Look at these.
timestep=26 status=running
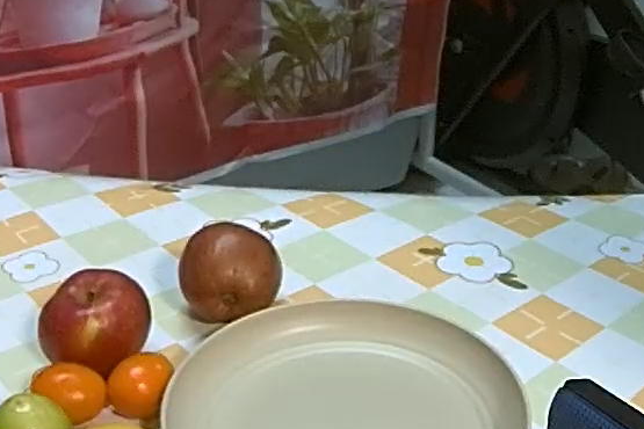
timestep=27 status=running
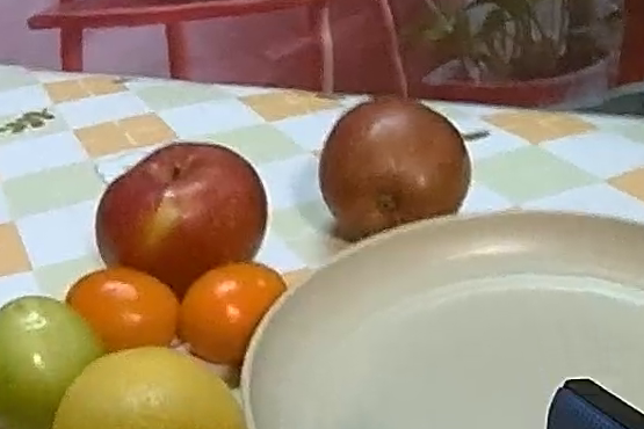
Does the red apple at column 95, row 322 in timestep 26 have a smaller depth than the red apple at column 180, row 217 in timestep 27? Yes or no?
no
